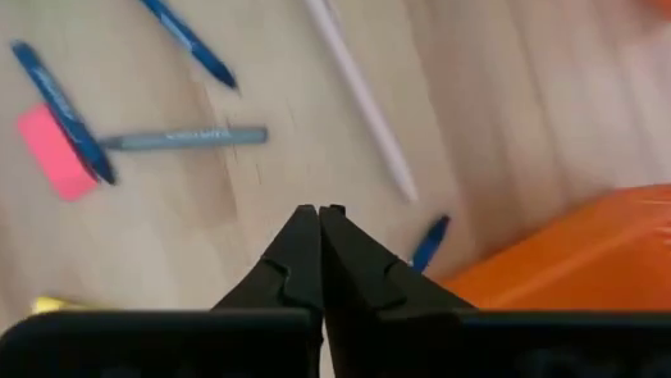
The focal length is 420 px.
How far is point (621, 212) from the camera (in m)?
0.175
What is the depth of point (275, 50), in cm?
21.1
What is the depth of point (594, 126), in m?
0.204
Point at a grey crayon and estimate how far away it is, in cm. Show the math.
Location: (214, 136)
Opposite edges: (101, 144), (266, 134)
Apparent size = sqrt((266 - 101)^2 + (144 - 134)^2) = 165 px
Physical size: about 8.7 cm
Distance = focal length * physical size / apparent size = 420 * 8.7 / 165 = 22.1 cm
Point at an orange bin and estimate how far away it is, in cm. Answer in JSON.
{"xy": [593, 278], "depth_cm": 20.3}
